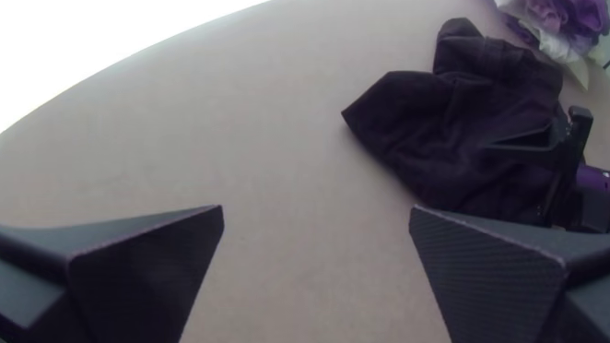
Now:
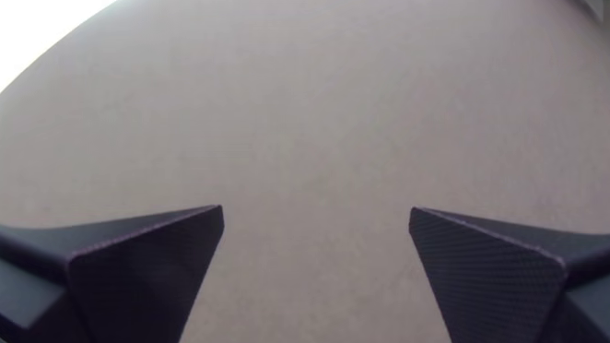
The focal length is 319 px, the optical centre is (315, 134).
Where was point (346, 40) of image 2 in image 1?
[336, 131]
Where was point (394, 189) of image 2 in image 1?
[379, 281]
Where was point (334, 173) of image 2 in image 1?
[321, 267]
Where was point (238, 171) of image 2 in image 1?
[228, 262]
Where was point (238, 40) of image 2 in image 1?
[230, 127]
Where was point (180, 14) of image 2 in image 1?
[172, 92]
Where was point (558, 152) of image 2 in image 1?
hidden
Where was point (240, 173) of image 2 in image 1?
[230, 264]
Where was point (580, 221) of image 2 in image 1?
hidden
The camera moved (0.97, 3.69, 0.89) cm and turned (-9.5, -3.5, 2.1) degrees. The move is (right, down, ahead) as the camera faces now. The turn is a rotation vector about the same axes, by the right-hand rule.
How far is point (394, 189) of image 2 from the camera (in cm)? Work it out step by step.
In image 1: (379, 281)
Lens distortion: too large to triangulate
Estimated depth ≈ 26.2 cm
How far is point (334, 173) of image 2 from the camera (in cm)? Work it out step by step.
In image 1: (321, 267)
Lens distortion: too large to triangulate
Estimated depth ≈ 26.2 cm
